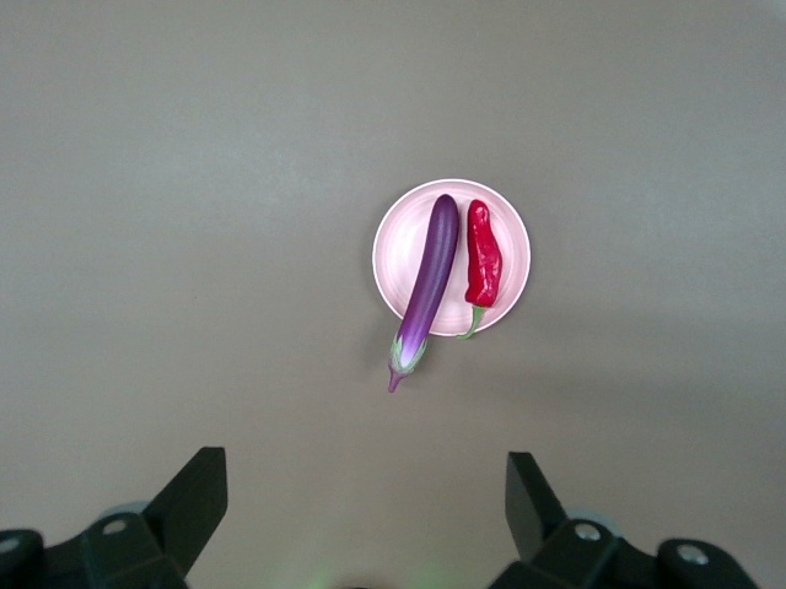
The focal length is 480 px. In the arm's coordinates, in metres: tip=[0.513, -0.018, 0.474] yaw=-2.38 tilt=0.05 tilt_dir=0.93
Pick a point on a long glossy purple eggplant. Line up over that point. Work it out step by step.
Long glossy purple eggplant: at (408, 349)
Spot straight below the gripper: (404, 318)
Offset right in the image ≈ 0.004 m
Offset up in the image ≈ -0.036 m
Image right, in the arm's axes = (cos(yaw), sin(yaw)) = (cos(-2.38), sin(-2.38)) = (-0.724, -0.690)
Image up, in the arm's axes = (-sin(yaw), cos(yaw)) = (0.690, -0.724)
Move = offset right * image right + offset up * image up = 0.004 * (-0.724, -0.690) + (-0.036) * (0.690, -0.724) = (-0.028, 0.023) m
New position = tip + move = (0.513, -0.018) + (-0.028, 0.023) = (0.485, 0.005) m
Length of the move = sqrt((-0.028)^2 + 0.023^2) = 0.036 m
Lined up already (within 0.02 m)? 0.036 >= 0.02, so no
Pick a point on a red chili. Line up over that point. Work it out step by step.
Red chili: at (484, 273)
Spot straight below the gripper: (404, 318)
Offset right in the image ≈ 0.098 m
Offset up in the image ≈ 0.053 m
Image right, in the arm's axes = (cos(yaw), sin(yaw)) = (cos(-2.38), sin(-2.38)) = (-0.724, -0.690)
Image up, in the arm's axes = (-sin(yaw), cos(yaw)) = (0.690, -0.724)
Move = offset right * image right + offset up * image up = 0.098 * (-0.724, -0.690) + 0.053 * (0.690, -0.724) = (-0.034, -0.106) m
New position = tip + move = (0.513, -0.018) + (-0.034, -0.106) = (0.479, -0.124) m
Length of the move = sqrt((-0.034)^2 + (-0.106)^2) = 0.111 m
Lined up already (within 0.02 m)? 0.111 >= 0.02, so no
